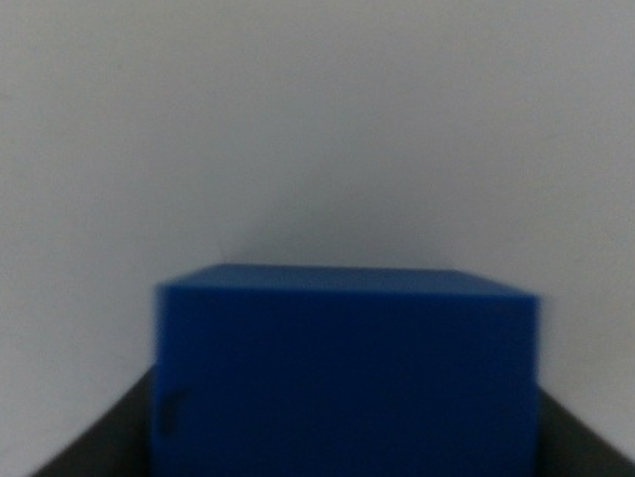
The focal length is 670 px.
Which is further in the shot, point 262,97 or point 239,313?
point 262,97

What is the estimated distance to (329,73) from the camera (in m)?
0.138

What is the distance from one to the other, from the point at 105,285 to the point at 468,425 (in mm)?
80

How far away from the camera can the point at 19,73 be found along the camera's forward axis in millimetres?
137

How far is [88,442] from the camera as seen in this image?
3.43 inches

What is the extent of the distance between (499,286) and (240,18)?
7.4cm

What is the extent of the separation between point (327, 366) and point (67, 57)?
9.0 cm

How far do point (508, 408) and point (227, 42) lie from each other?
0.090m

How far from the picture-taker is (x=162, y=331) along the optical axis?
0.093 m

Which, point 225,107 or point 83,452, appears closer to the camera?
point 83,452

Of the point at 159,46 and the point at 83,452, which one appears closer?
the point at 83,452

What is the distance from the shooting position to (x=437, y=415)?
91 mm

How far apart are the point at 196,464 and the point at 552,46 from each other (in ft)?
0.348

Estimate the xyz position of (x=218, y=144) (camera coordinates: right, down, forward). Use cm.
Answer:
(-2.1, -1.9, 13.7)

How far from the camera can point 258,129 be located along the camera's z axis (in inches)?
5.41

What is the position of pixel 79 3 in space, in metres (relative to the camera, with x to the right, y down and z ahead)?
(-0.050, -0.049, 0.138)

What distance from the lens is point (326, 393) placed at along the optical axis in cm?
9.1

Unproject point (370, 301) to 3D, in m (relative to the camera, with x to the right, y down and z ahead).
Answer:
(0.007, 0.009, 0.091)

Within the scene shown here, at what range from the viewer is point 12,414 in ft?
0.446

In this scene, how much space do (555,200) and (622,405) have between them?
0.141 ft

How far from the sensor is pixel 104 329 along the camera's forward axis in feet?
0.448
